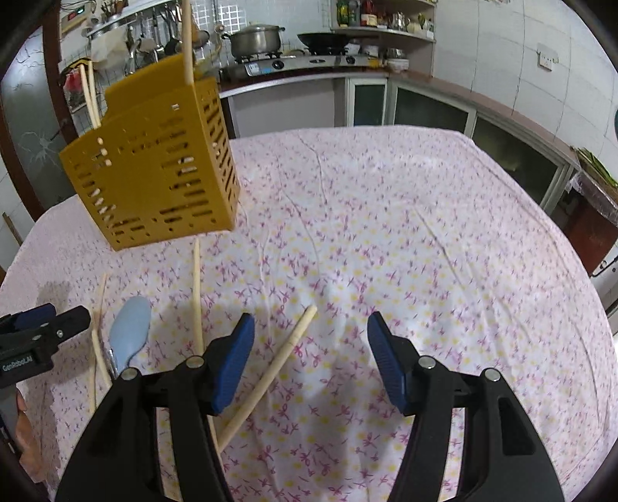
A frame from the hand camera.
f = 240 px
The distance between the lens and the spot at <377, 448> is 9.0 centimetres.
In terms of distance to the camera, between the spot at <300, 411> and the spot at <405, 233> the larger belongs to the spot at <405, 233>.
Of the spot at <468, 168> and the spot at <318, 262>, the more distant from the viewpoint is the spot at <468, 168>.
The camera depth at the spot at <297, 259> is 17.5 centimetres.
